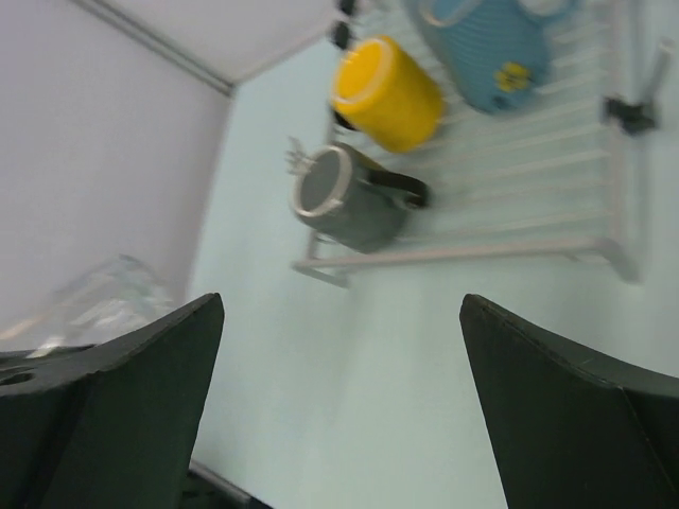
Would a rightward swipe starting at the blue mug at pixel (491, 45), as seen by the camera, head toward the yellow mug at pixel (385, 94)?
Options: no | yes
no
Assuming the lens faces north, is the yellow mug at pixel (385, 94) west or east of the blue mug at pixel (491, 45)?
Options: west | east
west
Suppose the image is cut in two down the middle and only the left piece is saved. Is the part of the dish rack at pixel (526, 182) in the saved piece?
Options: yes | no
no
